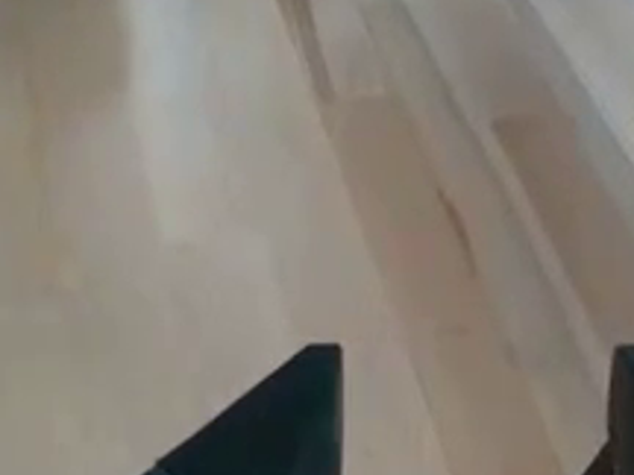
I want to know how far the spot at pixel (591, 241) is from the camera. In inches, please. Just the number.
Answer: 18.9
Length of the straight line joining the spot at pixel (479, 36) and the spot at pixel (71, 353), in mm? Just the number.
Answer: 315
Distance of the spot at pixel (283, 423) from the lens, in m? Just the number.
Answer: 0.085
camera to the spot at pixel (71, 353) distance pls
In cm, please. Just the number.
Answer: 40.2
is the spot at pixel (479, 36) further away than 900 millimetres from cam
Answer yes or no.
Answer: No.
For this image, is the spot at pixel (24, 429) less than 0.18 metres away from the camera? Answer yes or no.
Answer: No.
